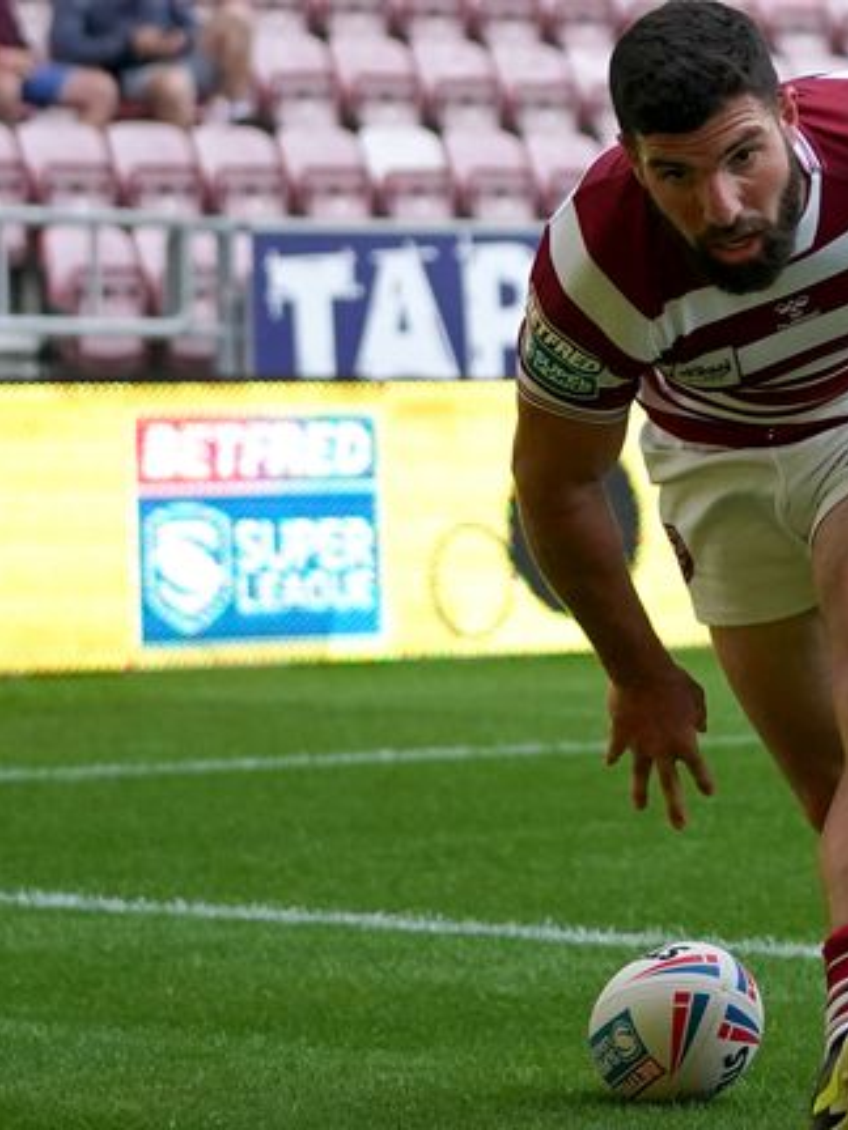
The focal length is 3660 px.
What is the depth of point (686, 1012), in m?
5.656
